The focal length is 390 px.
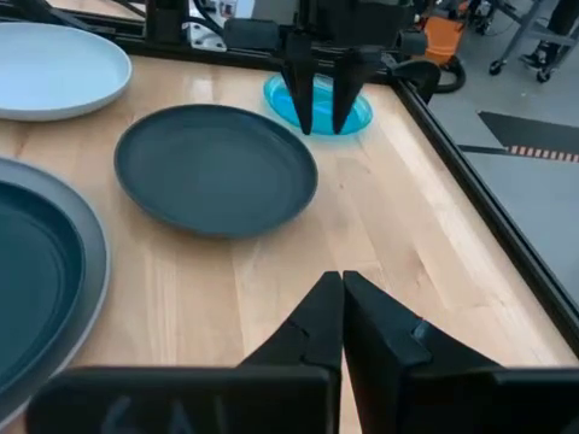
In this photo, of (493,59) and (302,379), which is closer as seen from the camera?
(302,379)

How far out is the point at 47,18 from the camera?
0.504 meters

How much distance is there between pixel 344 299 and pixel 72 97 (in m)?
0.461

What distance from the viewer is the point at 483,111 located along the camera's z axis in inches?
110.13

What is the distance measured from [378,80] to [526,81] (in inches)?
140.85

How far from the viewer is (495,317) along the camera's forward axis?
35.4 cm

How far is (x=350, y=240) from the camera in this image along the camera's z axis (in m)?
0.383

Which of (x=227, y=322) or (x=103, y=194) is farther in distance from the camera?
(x=103, y=194)

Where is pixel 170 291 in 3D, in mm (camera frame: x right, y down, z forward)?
(-92, 57, 303)

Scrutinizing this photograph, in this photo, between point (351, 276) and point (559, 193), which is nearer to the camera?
point (351, 276)

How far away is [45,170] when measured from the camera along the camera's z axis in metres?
0.335

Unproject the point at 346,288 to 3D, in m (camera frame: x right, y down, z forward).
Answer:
(0.014, 0.017, 0.092)

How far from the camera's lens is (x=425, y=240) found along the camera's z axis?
0.407 m

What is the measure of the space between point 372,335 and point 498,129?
9.867 ft

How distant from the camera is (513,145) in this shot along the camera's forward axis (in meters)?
2.521

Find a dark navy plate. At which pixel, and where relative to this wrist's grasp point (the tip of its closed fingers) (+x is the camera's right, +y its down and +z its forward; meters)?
[215, 163], offset (-0.091, -0.075, 0.301)

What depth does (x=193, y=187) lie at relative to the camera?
0.379 metres

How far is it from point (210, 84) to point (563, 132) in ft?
10.519
